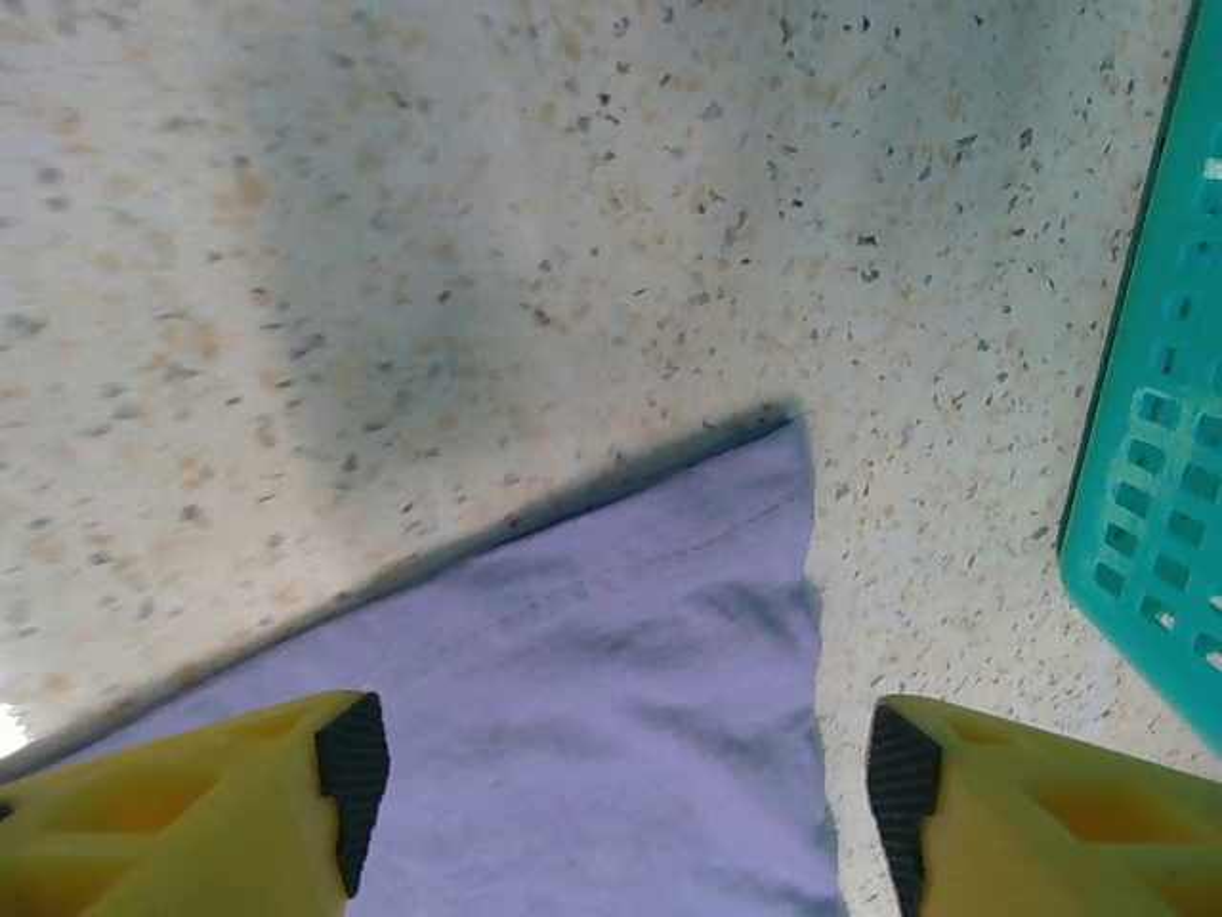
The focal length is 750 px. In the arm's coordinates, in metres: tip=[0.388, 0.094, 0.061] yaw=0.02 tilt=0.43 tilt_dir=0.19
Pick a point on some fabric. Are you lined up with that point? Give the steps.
Fabric: at (596, 688)
Spot straight below the gripper: (511, 552)
Error right in the picture ≈ 0.016 m
Error up in the picture ≈ -0.037 m
Picture right, in the arm's axes = (cos(yaw), sin(yaw)) = (cos(0.02), sin(0.02)) = (1.000, 0.020)
Picture up, in the arm's axes = (-sin(yaw), cos(yaw)) = (-0.020, 1.000)
Move = error right * picture right + error up * picture up = 0.016 * (1.000, 0.020) + (-0.037) * (-0.020, 1.000) = (0.017, -0.037) m
Target = tip + move = (0.388, 0.094) + (0.017, -0.037) = (0.405, 0.057) m
Length of the move = sqrt(0.017^2 + (-0.037)^2) = 0.041 m
Lined up (within 0.02 m)? 0.041 >= 0.02, so no
